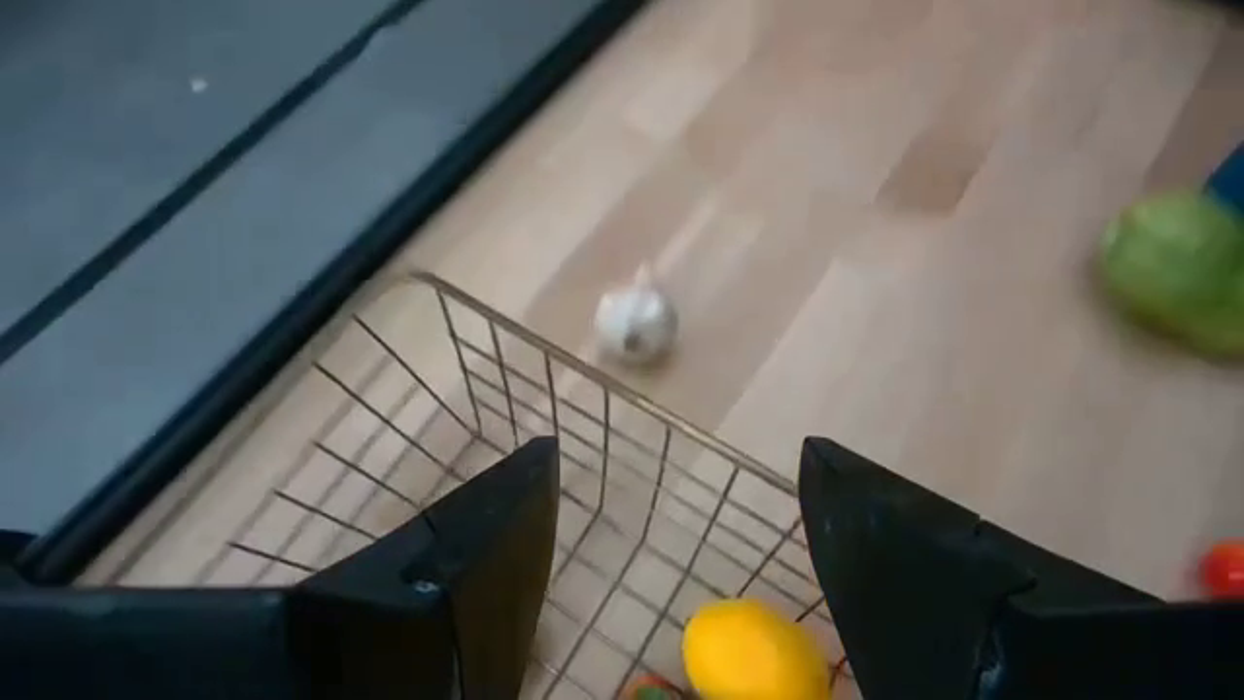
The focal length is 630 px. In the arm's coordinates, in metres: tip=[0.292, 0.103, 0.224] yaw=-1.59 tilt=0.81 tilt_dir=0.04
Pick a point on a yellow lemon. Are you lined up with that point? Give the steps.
Yellow lemon: pixel (753, 660)
Going straight down, the gripper lands at: (678, 599)
Error right in the picture ≈ 0.030 m
Error up in the picture ≈ -0.029 m
Picture right, in the arm's axes = (cos(yaw), sin(yaw)) = (cos(-1.59), sin(-1.59)) = (-0.019, -1.000)
Picture up, in the arm's axes = (-sin(yaw), cos(yaw)) = (1.000, -0.019)
Move = error right × picture right + error up × picture up = 0.030 × (-0.019, -1.000) + (-0.029) × (1.000, -0.019) = (-0.030, -0.029) m
Goal = tip + move = (0.292, 0.103) + (-0.030, -0.029) = (0.262, 0.074) m
Distance to move = √((-0.030)² + (-0.029)²) = 0.042 m
Lined up (within 0.02 m)? 0.042 ≥ 0.02, so no
